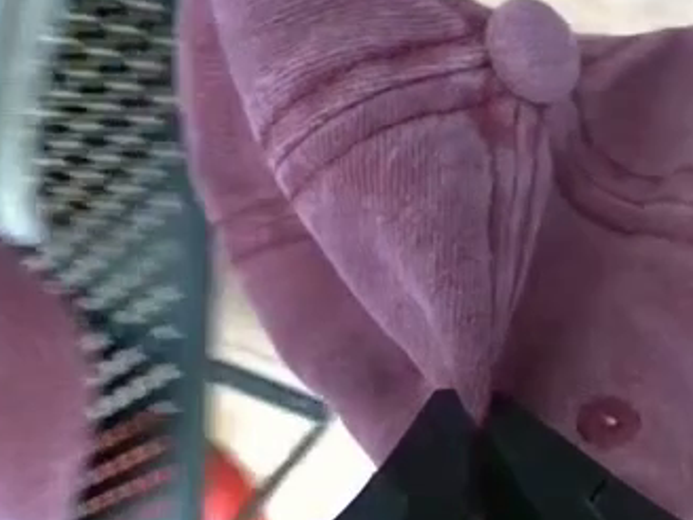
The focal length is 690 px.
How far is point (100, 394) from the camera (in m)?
0.25
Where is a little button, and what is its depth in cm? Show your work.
Position in the image: (607, 417)
Edges: (577, 431), (635, 411)
Apparent span = √((635 − 577)² + (431 − 411)²) = 61 px
Real span ≈ 1.0 cm
Depth = focal length × real span ÷ apparent span = 690 × 1.0 ÷ 61 = 11.3 cm
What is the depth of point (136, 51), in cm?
19.5
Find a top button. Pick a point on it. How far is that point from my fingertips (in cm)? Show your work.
Where the fingertips would meet: at (477, 429), depth ≈ 11.0 cm
Top button: at (531, 41), depth ≈ 11.6 cm
Ahead = object depth − fingertip depth = 11.6 − 11.0 = 0.6 cm
Right of the fingertips ≈ 1.0 cm
Down from the fingertips ≈ -6.5 cm
Distance = √(ahead² + right² + down²) = √(0.6² + 1.0² + (-6.5)²) = 6.6 cm
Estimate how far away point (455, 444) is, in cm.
8.4
